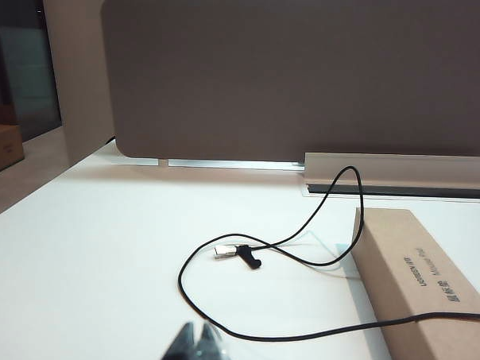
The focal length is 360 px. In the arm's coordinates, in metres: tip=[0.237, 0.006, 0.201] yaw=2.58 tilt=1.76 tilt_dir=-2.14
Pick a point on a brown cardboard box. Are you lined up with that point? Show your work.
Brown cardboard box: pixel (416, 279)
Going straight down, the gripper lands: below the picture
Offset right in the picture ≈ 0.172 m
Offset up in the picture ≈ 0.204 m
Picture right, in the arm's axes = (cos(yaw), sin(yaw)) = (cos(2.58), sin(2.58)) = (-0.846, 0.533)
Picture up, in the arm's axes = (-sin(yaw), cos(yaw)) = (-0.533, -0.846)
Move = offset right × picture right + offset up × picture up = 0.172 × (-0.846, 0.533) + 0.204 × (-0.533, -0.846) = (-0.254, -0.081) m
Goal = tip + move = (0.237, 0.006) + (-0.254, -0.081) = (-0.017, -0.075) m
Length of the move = √((-0.254)² + (-0.081)²) = 0.267 m
Lined up (within 0.02 m)? 0.267 ≥ 0.02, so no
